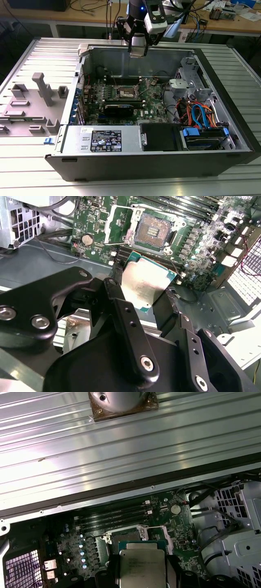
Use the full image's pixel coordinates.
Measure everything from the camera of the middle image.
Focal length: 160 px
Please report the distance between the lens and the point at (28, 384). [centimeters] 5.8 centimeters
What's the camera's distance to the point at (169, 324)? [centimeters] 12.5 centimeters
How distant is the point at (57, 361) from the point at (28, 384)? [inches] 0.5 inches
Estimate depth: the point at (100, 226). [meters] 0.295 meters
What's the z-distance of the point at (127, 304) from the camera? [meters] 0.093 meters
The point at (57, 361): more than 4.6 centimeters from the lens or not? Yes
